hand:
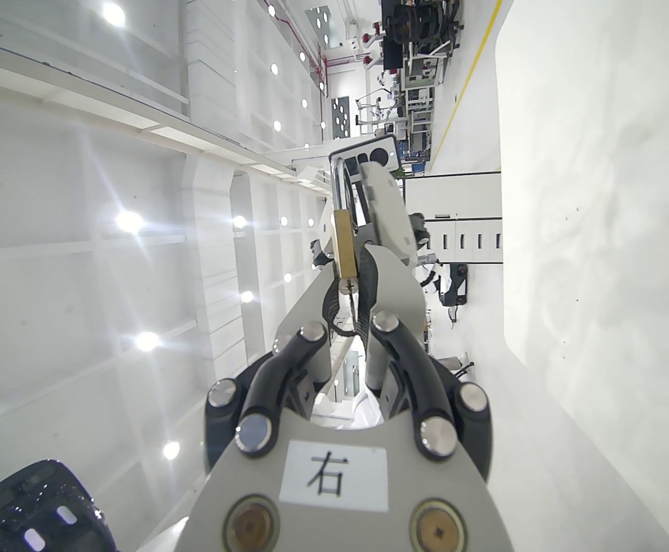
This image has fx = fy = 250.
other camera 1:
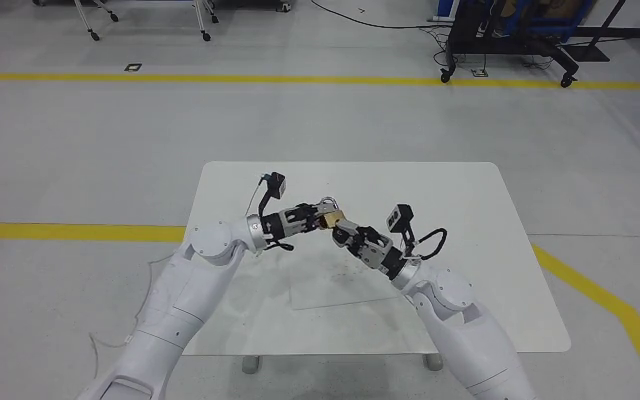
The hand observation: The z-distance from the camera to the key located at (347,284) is 12cm.
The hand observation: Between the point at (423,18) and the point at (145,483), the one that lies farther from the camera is the point at (423,18).
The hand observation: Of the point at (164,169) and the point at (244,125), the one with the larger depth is the point at (244,125).
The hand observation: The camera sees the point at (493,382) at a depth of 264cm.
